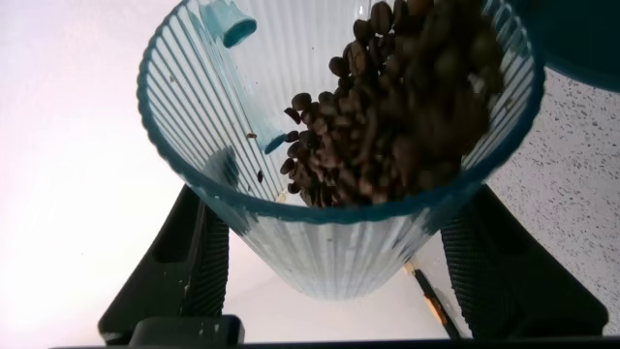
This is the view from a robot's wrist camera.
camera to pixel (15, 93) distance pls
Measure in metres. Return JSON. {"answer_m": 0.417}
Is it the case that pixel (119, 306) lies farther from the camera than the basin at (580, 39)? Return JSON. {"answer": false}
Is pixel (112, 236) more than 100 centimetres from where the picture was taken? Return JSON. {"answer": false}
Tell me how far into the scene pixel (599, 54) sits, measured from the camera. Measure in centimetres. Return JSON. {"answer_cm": 9.6}
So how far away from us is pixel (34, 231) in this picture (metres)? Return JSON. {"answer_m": 0.608}
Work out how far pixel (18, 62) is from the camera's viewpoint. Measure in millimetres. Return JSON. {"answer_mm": 392}
